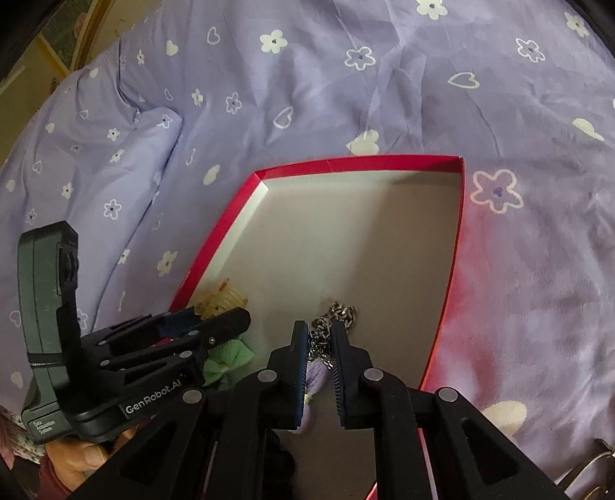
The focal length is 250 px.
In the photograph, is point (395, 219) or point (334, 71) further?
point (334, 71)

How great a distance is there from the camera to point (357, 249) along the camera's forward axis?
0.556 feet

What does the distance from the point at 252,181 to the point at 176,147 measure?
15.91 inches

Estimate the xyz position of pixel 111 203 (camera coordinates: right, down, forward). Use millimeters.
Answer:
(-423, -107, 400)

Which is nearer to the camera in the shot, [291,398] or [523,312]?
[291,398]

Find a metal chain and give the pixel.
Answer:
[335, 318]

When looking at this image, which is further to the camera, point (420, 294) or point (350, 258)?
point (350, 258)

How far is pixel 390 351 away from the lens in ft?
0.393

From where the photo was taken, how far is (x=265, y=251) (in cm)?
21.6

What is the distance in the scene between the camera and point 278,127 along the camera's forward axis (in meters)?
0.316

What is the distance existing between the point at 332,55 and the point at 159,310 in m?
0.407

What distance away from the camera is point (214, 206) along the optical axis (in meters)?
0.305

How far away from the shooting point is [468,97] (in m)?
0.170

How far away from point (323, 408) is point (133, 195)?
1.808ft

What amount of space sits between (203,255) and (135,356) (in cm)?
13.3

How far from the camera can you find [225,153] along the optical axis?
0.367 m

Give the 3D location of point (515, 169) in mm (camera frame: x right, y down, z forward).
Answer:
(153, -63, 127)

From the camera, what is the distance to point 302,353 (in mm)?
88
